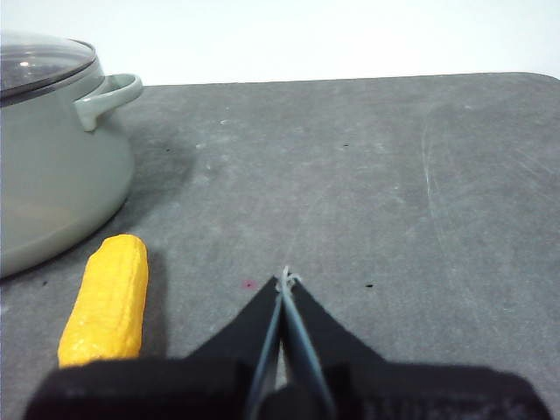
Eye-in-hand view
- depth from camera for the point at (296, 154)
Use centimetres.
- 47 cm.
- Is the gap between the camera and the point at (402, 223) smaller than 28 cm?
- Nope.
- What depth would a depth sensor at the camera report for the point at (88, 205)? Use centimetres.
- 32 cm.
- The point at (419, 45) is how far from the point at (296, 154)? Use centimetres.
- 37 cm.
- depth check: the point at (290, 332) beyond the point at (419, 45)?
- Nope.
- How far is the point at (343, 338) from where the picture was taken? Use centimetres.
- 9 cm.
- Between the point at (343, 338) and the point at (402, 223), what's the distance? Use centimetres.
- 27 cm.
- Looking at this photo, what's the depth of the point at (214, 39)? Use centimetres.
- 69 cm.
